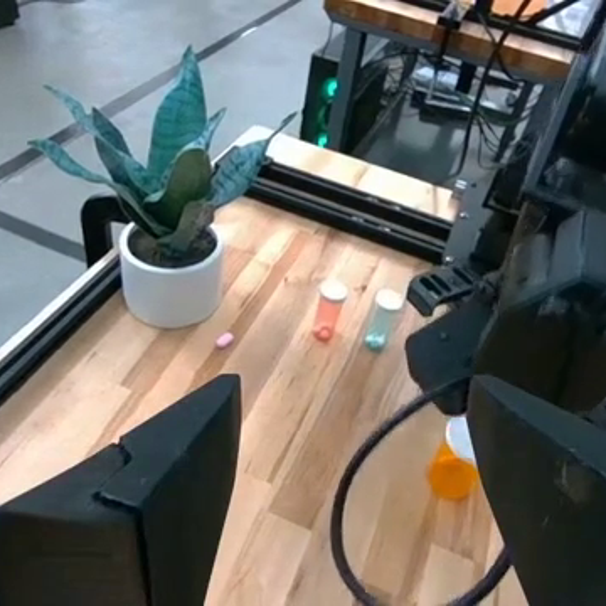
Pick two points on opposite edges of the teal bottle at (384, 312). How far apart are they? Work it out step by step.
Physical size ~ 6.5 cm
Edge pixels: (373, 349), (392, 290)
Apparent size = sqrt((392 - 373)**2 + (349 - 290)**2) = 62 px
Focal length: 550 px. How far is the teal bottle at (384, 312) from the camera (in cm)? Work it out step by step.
Distance from the camera = focal length * physical size / apparent size = 550 * 6.5 / 62 = 57.7 cm
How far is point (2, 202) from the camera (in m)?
1.97
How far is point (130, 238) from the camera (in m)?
0.52
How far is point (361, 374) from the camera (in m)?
0.54
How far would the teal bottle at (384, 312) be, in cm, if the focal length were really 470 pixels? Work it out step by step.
Distance from the camera = focal length * physical size / apparent size = 470 * 6.5 / 62 = 49.3 cm
